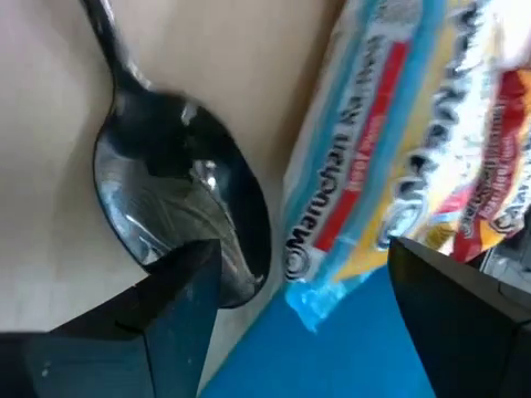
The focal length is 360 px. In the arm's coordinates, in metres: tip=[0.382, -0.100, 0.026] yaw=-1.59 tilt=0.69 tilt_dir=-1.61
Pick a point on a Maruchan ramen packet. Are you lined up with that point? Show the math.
Maruchan ramen packet: pixel (371, 189)
Spot straight below the gripper: (277, 238)
Error right in the image ≈ 0.021 m
Error up in the image ≈ 0.019 m
Image right, in the arm's axes = (cos(yaw), sin(yaw)) = (cos(-1.59), sin(-1.59)) = (-0.019, -1.000)
Image up, in the arm's axes = (-sin(yaw), cos(yaw)) = (1.000, -0.019)
Move = error right × image right + error up × image up = 0.021 × (-0.019, -1.000) + 0.019 × (1.000, -0.019) = (0.019, -0.021) m
New position = tip + move = (0.382, -0.100) + (0.019, -0.021) = (0.401, -0.121) m
Length of the move = √(0.019² + (-0.021)²) = 0.028 m
Lined up (within 0.02 m)? 0.028 ≥ 0.02, so no
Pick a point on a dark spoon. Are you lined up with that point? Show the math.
Dark spoon: pixel (181, 210)
Spot straight below the gripper: (277, 238)
Error right in the image ≈ -0.028 m
Error up in the image ≈ 0.014 m
Image right, in the arm's axes = (cos(yaw), sin(yaw)) = (cos(-1.59), sin(-1.59)) = (-0.019, -1.000)
Image up, in the arm's axes = (-sin(yaw), cos(yaw)) = (1.000, -0.019)
Move = error right × image right + error up × image up = -0.028 × (-0.019, -1.000) + 0.014 × (1.000, -0.019) = (0.015, 0.028) m
New position = tip + move = (0.382, -0.100) + (0.015, 0.028) = (0.397, -0.072) m
Length of the move = √(0.015² + 0.028²) = 0.032 m
Lined up (within 0.02 m)? 0.032 ≥ 0.02, so no
